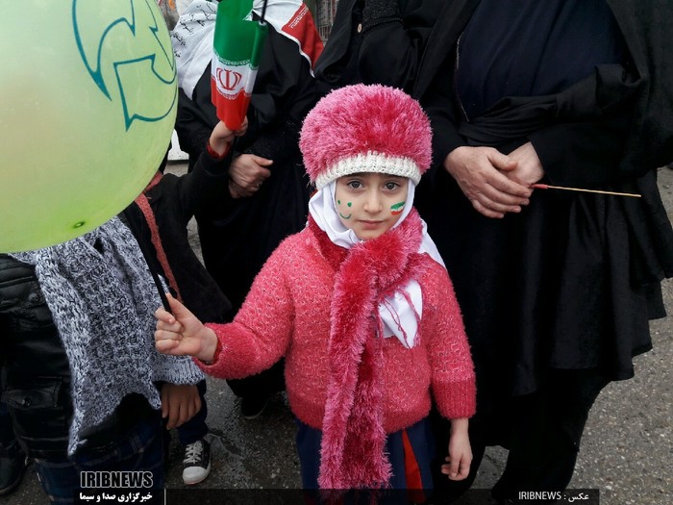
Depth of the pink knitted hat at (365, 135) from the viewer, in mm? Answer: 1333 millimetres
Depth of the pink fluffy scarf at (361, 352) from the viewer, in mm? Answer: 1366 millimetres
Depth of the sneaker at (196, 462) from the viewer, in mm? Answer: 1974 millimetres
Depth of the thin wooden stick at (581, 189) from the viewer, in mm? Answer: 1371 millimetres
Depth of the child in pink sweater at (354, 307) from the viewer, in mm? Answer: 1349 millimetres
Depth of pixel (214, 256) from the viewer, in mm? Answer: 1961 millimetres
